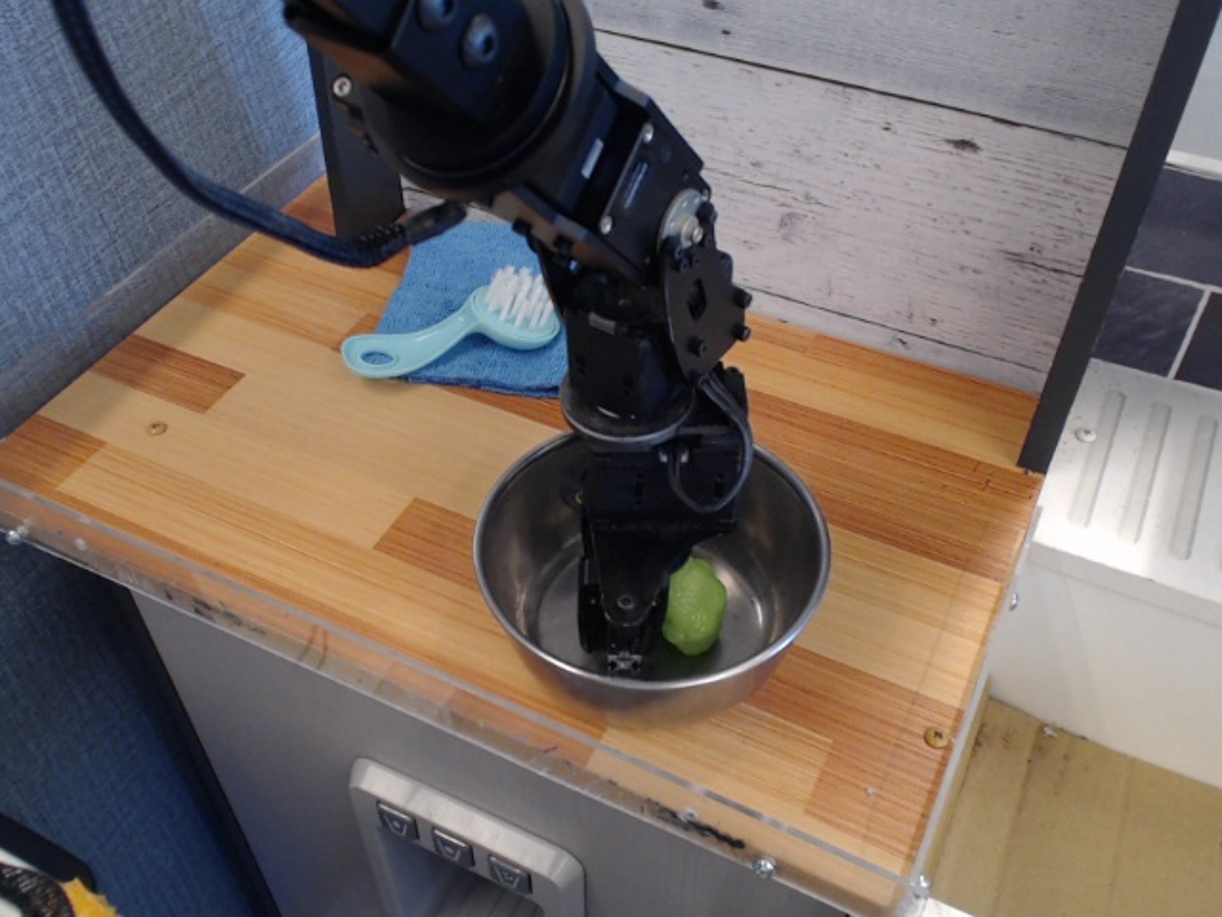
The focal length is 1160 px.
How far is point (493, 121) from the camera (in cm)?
20.9
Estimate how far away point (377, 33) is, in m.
0.185
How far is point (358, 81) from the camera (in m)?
0.214
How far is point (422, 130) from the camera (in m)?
0.216
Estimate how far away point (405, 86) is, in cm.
20.1
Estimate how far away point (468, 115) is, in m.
0.203
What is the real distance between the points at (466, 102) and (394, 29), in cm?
2.0
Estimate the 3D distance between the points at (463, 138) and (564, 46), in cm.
2.4
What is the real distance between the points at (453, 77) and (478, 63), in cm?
0.7
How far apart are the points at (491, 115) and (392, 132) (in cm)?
2.2
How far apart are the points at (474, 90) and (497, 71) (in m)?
0.007
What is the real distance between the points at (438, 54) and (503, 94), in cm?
2.1
